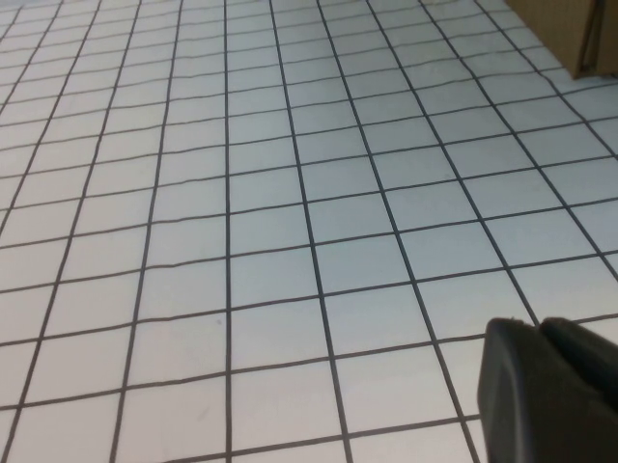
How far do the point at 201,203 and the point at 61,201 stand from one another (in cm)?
9.7

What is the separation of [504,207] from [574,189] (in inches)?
1.69

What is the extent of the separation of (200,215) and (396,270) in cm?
12.9

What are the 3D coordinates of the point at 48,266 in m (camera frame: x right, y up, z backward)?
(-0.152, -0.017, -0.343)

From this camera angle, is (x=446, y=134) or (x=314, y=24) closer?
(x=446, y=134)

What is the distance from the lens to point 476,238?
1.044 ft

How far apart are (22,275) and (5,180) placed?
11.3cm

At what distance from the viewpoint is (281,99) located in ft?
1.516

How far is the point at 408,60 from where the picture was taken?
48.6cm

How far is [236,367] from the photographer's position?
10.74 inches

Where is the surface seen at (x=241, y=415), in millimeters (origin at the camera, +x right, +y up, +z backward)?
(-30, -77, -254)

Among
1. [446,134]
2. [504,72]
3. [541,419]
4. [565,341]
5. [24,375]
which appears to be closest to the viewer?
[541,419]

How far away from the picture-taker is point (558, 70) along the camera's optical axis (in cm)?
44.3

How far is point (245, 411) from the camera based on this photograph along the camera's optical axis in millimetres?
255

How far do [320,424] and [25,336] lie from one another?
16.3cm

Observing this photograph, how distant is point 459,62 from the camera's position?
473mm

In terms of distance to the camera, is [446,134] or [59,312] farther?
[446,134]

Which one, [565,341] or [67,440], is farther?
[67,440]

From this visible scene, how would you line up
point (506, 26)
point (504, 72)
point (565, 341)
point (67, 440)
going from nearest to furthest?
point (565, 341) < point (67, 440) < point (504, 72) < point (506, 26)

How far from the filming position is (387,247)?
0.321 m

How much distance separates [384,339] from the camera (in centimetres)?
27.5

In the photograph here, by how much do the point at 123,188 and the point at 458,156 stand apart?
22.1 centimetres

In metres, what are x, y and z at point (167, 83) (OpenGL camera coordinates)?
(-0.123, 0.132, -0.507)
